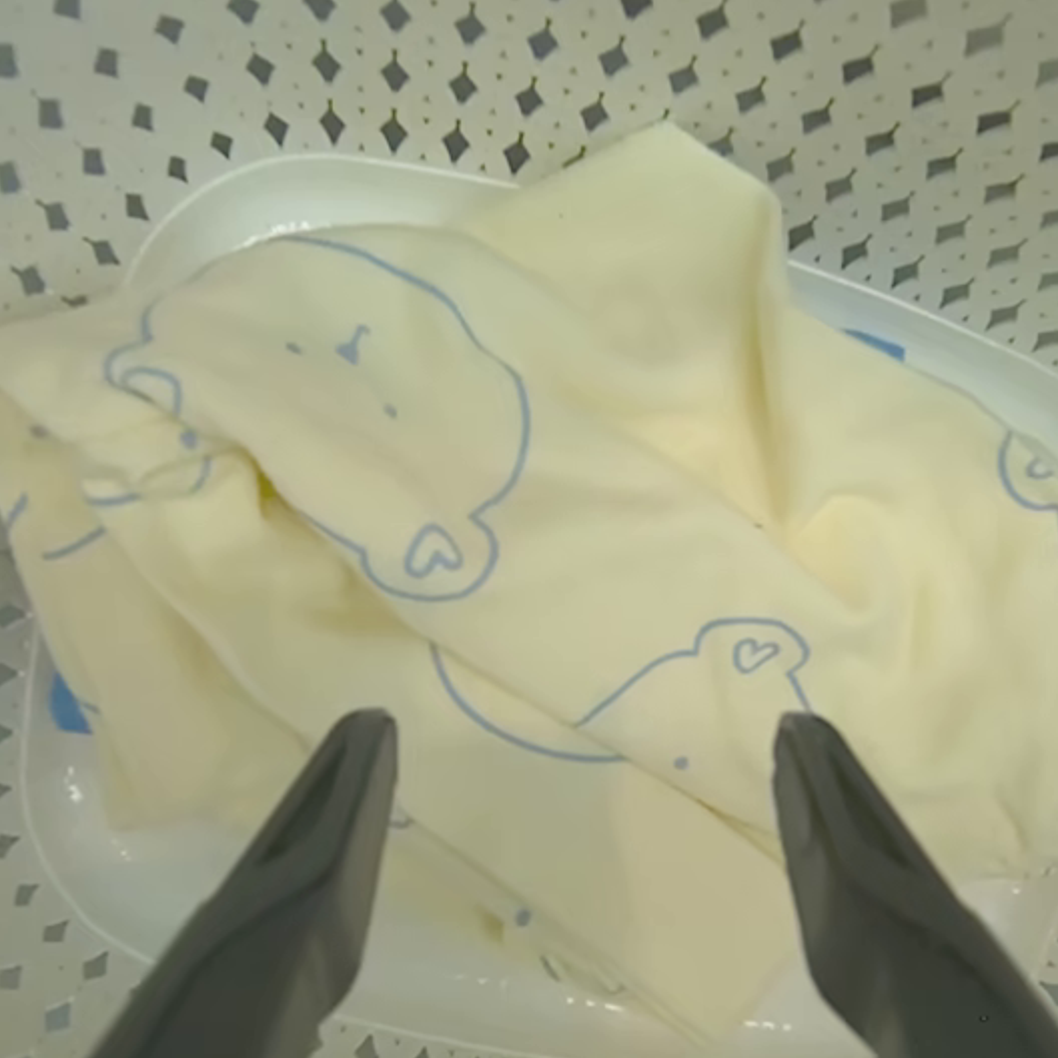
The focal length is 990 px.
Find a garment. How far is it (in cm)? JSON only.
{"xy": [477, 477], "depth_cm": 17.6}
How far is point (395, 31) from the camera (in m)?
0.163
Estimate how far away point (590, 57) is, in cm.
16.6
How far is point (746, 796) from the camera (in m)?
0.214
